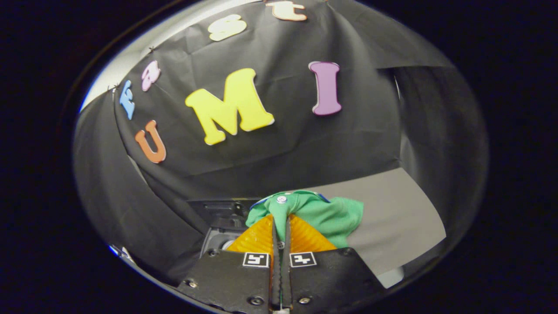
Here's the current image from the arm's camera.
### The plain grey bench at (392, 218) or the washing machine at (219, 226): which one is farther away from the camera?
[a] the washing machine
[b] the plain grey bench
[a]

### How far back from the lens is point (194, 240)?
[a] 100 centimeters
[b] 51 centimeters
[a]

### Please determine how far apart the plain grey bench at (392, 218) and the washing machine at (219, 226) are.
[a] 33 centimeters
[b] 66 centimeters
[b]

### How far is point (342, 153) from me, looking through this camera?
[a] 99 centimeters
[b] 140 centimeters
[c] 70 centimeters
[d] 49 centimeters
[c]

